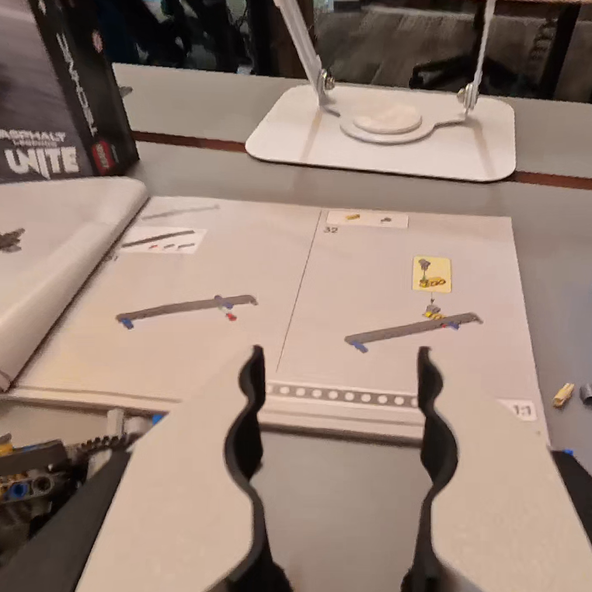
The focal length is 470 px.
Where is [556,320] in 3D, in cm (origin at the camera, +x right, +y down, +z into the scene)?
(14.8, 1.5, 25.5)

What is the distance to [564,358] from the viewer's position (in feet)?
0.764

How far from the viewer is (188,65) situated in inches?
105.41

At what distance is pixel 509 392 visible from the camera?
21.6cm

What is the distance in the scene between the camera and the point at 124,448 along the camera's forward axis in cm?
18.8

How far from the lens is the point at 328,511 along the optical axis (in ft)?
0.587

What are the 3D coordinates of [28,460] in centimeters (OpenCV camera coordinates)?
(-10.0, 6.4, 17.9)

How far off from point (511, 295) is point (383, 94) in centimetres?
31.6

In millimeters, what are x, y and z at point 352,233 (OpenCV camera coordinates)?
(40, -38, 332)

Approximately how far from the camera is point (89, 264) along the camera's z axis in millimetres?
308

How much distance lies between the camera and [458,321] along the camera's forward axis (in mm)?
258

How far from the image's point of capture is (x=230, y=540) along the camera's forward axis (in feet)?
0.226

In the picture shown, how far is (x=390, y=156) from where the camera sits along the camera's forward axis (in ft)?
1.361
